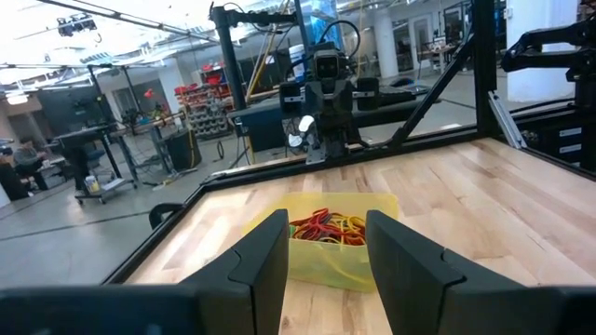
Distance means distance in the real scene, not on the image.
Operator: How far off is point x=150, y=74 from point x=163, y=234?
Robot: About 379 centimeters.
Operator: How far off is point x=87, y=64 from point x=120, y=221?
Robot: About 227 centimeters.
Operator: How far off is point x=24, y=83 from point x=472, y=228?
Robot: About 480 centimeters.
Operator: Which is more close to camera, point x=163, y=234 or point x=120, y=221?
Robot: Point x=163, y=234.
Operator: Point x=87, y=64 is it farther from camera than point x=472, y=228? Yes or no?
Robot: Yes.
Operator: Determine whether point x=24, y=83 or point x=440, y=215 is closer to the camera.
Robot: Point x=440, y=215.
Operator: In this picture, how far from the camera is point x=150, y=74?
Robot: About 365 centimeters.
